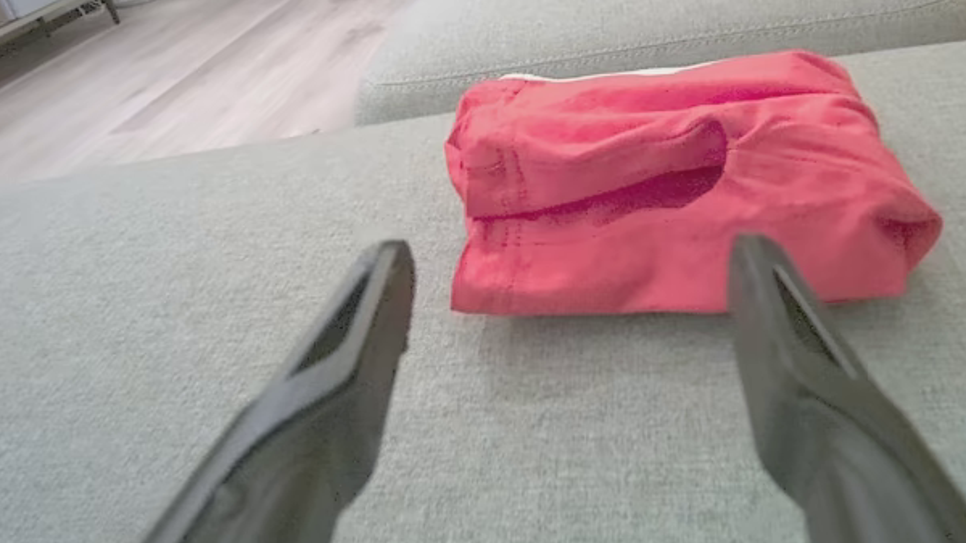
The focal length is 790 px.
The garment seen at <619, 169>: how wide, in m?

0.129 meters wide.

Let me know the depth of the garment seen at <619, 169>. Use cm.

Roughly 23.7 centimeters.

